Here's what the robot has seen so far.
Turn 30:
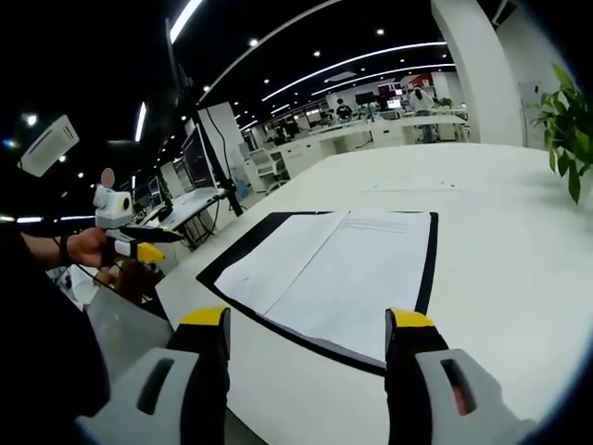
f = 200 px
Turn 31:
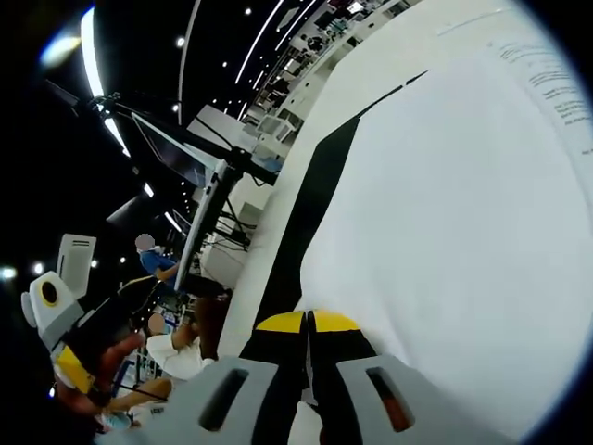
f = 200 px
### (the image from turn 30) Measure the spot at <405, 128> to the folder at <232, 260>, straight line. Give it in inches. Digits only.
99.4

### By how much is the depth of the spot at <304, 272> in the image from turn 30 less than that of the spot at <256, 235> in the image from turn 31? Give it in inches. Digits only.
3.3

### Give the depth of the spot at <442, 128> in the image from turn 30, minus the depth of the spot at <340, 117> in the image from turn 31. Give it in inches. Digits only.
119.7

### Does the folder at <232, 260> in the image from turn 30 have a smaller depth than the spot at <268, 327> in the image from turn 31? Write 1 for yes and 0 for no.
0

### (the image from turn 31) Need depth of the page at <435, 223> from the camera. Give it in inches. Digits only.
3.3

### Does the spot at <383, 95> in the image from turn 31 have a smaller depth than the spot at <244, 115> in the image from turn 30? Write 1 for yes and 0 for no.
1

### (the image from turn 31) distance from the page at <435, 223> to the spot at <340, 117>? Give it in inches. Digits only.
10.7

